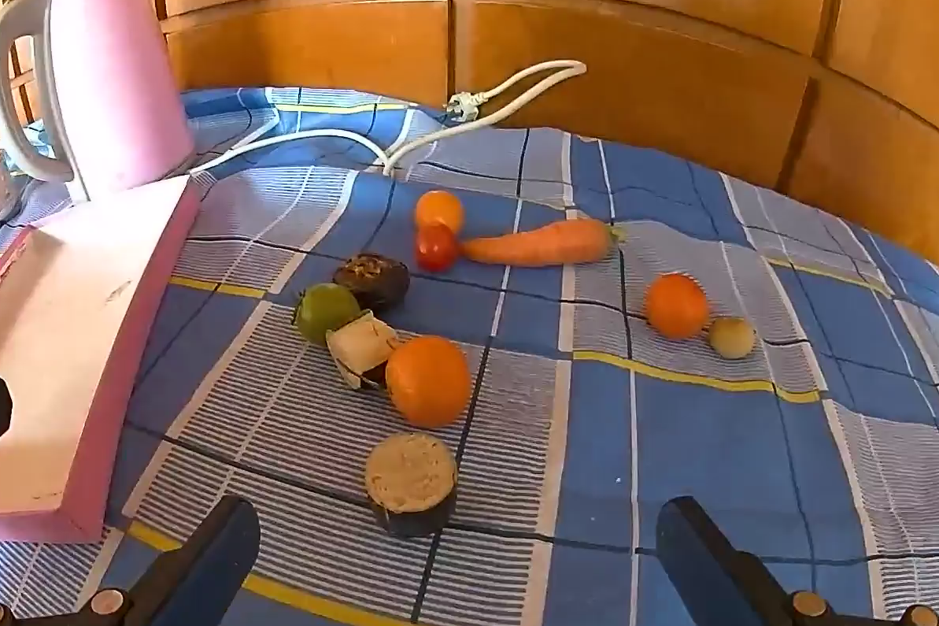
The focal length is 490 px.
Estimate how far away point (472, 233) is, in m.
0.324
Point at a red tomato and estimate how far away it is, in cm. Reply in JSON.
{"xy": [434, 244], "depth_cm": 28.9}
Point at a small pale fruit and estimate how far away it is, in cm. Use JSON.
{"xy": [731, 336], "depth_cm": 24.8}
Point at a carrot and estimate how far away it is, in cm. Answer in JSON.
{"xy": [574, 240], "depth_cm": 29.7}
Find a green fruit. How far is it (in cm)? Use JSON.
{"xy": [324, 308], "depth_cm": 23.3}
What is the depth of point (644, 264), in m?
0.312
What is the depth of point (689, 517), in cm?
9.1
